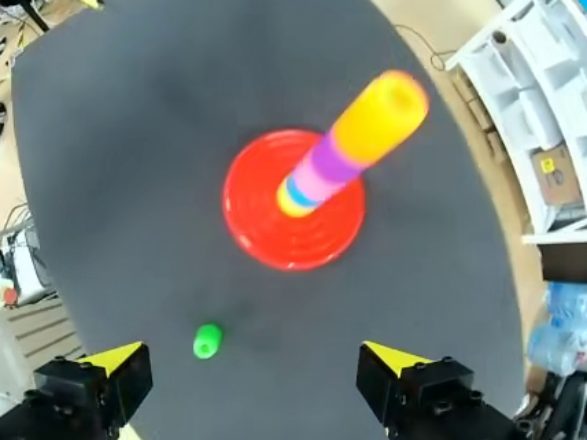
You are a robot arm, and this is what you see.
(1) How far is the spot at pixel (439, 202) beyond the spot at pixel (243, 284) as seen from the camera?
Solution: around 5.9 cm
(2) Between the spot at pixel (229, 326) and the spot at pixel (509, 228), what's closest to the camera?
Solution: the spot at pixel (229, 326)
(3) Along the viewing direction, how far away is the spot at pixel (403, 399)?
Solution: around 6.8 cm
(4) Along the viewing direction, how far away is the spot at pixel (471, 91)?
Solution: around 122.6 cm
(5) Length of the straight line joining the spot at pixel (439, 202) and the spot at pixel (403, 399)?
Solution: around 38.4 cm
(6) What distance separates the spot at pixel (471, 91) from the spot at pixel (237, 18)?
Solution: around 139.1 cm
(7) What's the 3D distance the spot at pixel (229, 326) to the spot at pixel (243, 284)?
Solution: around 5.5 cm
(8) What's the depth of the spot at pixel (237, 18) in this frame?
Solution: around 37.7 cm
